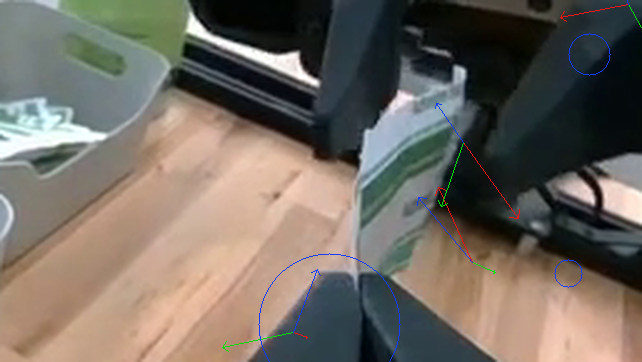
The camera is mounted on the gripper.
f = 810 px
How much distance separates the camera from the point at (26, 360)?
Roughly 16.3 inches.

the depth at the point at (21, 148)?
Roughly 18.3 inches.

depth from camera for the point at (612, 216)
Roughly 27.6 inches.

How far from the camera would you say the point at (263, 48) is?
Roughly 10.0 inches.

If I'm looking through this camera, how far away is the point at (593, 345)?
Roughly 22.7 inches.

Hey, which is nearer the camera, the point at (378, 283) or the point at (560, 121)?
The point at (378, 283).

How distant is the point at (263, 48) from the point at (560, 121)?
Roughly 4.6 inches.

